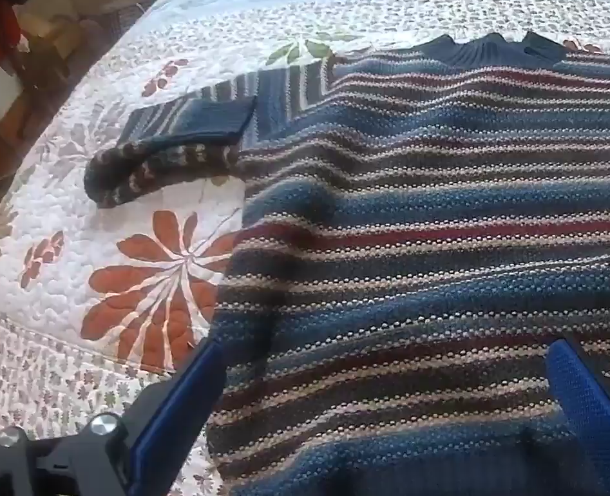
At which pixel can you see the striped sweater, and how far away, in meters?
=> (491, 238), 0.263 metres
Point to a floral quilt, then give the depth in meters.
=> (155, 277), 0.325 metres
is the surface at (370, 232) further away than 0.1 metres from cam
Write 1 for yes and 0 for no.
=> 1
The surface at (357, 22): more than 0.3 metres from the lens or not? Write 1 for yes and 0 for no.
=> 1
